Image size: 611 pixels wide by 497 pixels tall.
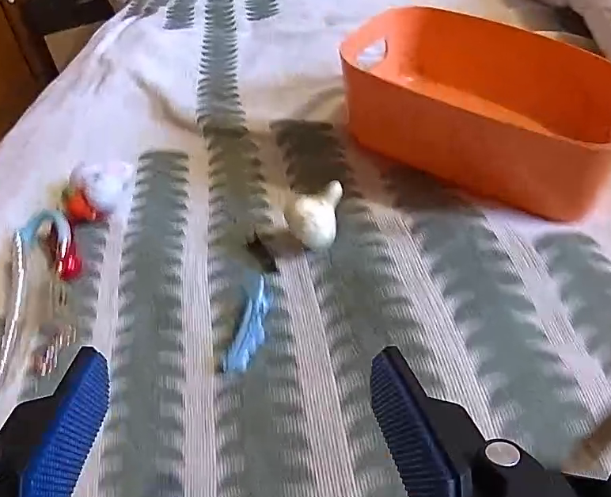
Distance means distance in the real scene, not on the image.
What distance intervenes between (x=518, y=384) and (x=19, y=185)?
422 millimetres

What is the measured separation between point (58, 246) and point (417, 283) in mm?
237

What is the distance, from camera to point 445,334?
22.8cm

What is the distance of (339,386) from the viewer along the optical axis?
0.737 feet

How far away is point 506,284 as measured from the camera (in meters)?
0.244

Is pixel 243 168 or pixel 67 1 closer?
pixel 243 168

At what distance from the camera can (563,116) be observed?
346 millimetres

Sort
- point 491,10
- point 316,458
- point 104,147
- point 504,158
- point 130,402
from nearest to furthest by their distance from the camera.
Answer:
point 316,458 → point 130,402 → point 504,158 → point 104,147 → point 491,10

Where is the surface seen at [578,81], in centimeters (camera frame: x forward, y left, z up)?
(32.5, -21.8, 12.5)

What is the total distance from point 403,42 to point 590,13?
225 millimetres

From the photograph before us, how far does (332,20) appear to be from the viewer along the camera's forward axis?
562 millimetres

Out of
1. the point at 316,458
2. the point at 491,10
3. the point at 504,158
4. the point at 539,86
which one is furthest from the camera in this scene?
the point at 491,10

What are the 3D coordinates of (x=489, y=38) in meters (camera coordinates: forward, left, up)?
(0.351, -0.153, 0.165)

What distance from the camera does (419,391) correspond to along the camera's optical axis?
0.097 metres

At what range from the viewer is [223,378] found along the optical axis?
24.5cm

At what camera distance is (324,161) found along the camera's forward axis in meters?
0.357

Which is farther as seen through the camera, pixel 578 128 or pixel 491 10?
pixel 491 10

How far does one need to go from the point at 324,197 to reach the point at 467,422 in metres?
0.209

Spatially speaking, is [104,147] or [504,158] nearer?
[504,158]

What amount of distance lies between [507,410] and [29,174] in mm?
424

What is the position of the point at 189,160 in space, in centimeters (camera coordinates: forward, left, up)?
(40.0, 9.7, 7.4)

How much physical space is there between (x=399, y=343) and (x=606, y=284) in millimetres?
125

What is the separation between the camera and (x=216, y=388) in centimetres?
24.2
